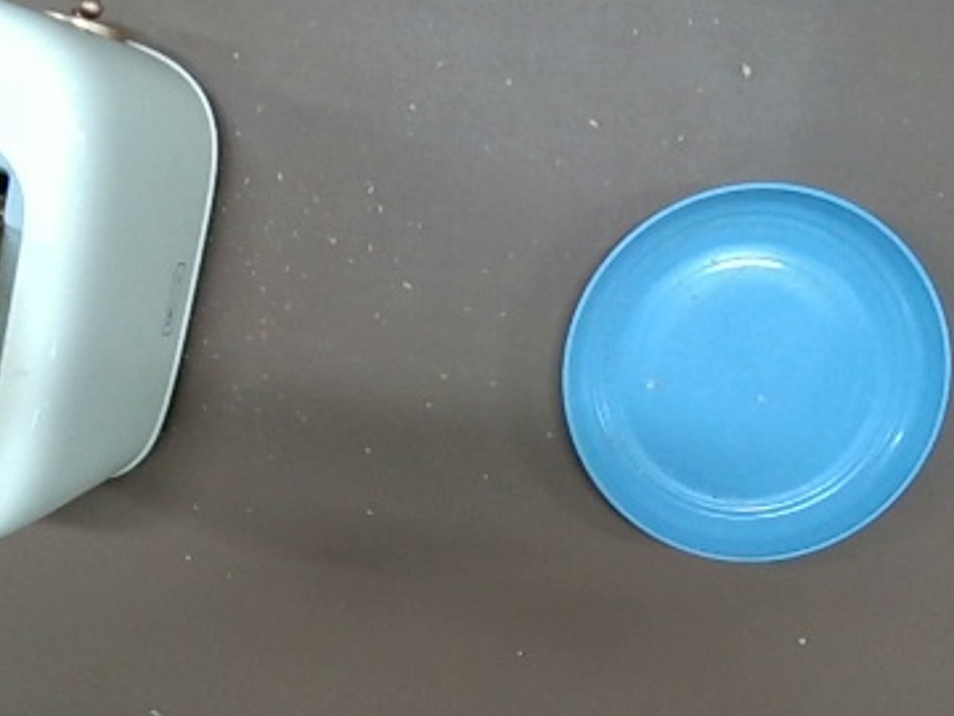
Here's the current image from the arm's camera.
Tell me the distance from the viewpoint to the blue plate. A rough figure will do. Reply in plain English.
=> Around 0.54 m.
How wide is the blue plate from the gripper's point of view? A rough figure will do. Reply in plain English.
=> Close to 0.20 m.
